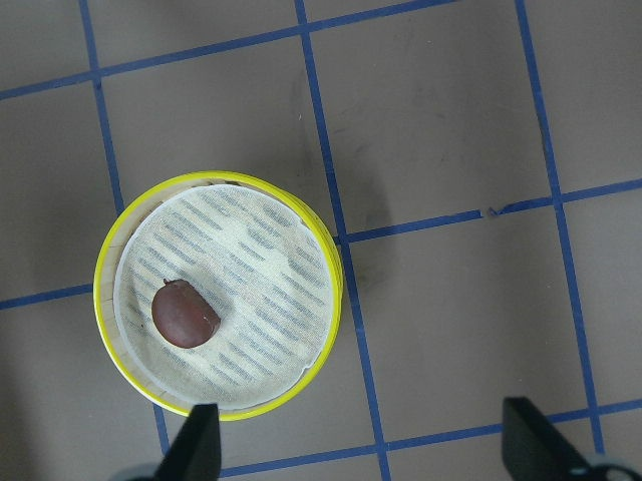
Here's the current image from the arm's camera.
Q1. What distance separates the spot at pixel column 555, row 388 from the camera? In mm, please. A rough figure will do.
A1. The distance from the camera to the spot at pixel column 555, row 388 is 514 millimetres.

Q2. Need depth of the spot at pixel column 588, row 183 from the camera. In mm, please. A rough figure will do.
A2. The estimated depth of the spot at pixel column 588, row 183 from the camera is 505 millimetres.

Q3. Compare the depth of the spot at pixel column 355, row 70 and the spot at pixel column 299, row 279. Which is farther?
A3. Measured from the camera, the farther of the spot at pixel column 355, row 70 and the spot at pixel column 299, row 279 is the spot at pixel column 355, row 70.

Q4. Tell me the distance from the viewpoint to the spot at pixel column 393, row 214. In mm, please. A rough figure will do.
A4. Seen from the camera, the spot at pixel column 393, row 214 lies at a depth of 516 millimetres.

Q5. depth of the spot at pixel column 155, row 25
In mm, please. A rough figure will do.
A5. From the viewpoint of this photo, the spot at pixel column 155, row 25 is 521 millimetres away.

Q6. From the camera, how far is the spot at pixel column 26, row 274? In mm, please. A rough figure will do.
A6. The camera is separated from the spot at pixel column 26, row 274 by 536 millimetres.

